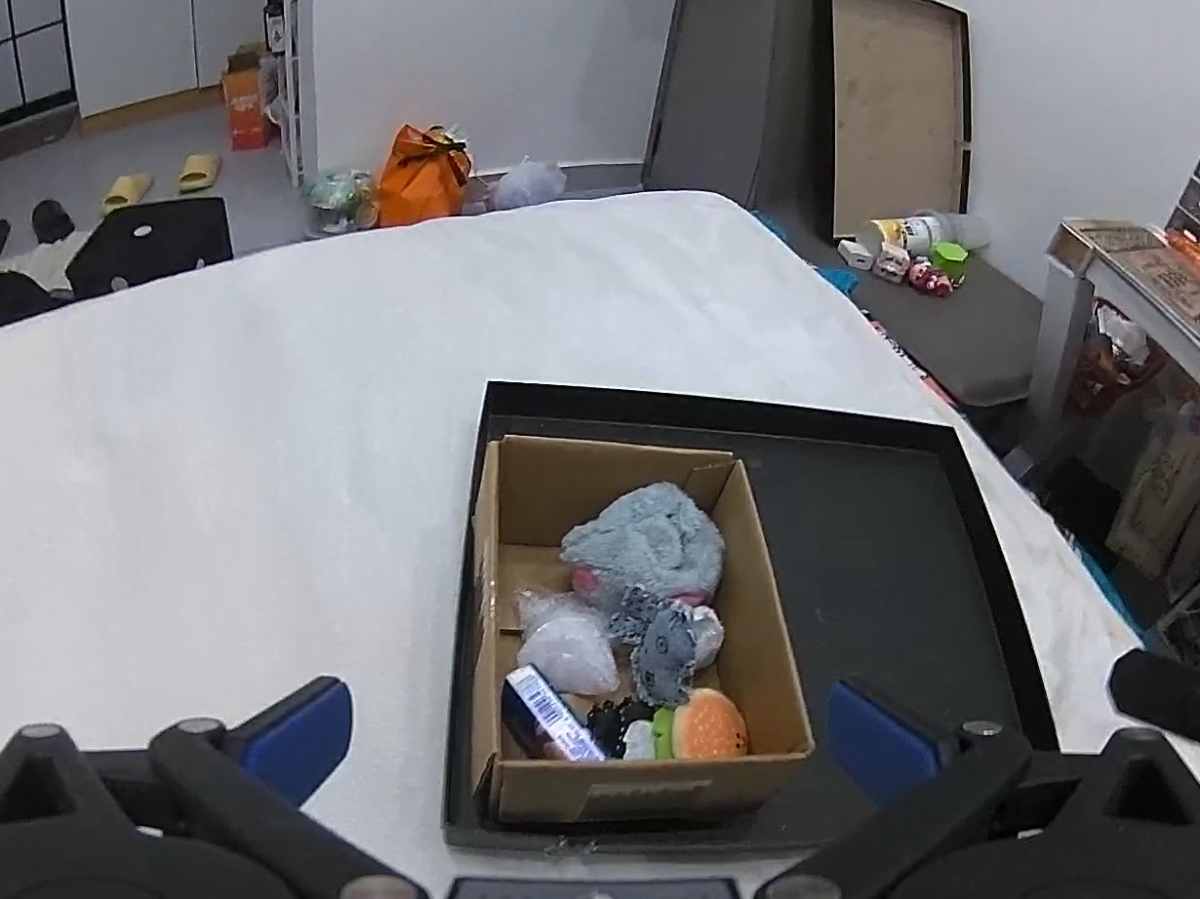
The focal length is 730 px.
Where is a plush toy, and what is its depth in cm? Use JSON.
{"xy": [651, 539], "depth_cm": 41.1}
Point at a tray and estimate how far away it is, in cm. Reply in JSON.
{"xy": [895, 583], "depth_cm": 51.3}
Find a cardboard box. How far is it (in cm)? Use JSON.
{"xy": [542, 487], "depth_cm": 44.1}
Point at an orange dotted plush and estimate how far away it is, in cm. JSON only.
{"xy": [705, 728], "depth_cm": 37.0}
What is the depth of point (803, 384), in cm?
65.2
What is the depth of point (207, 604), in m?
0.433
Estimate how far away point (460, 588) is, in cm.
45.1
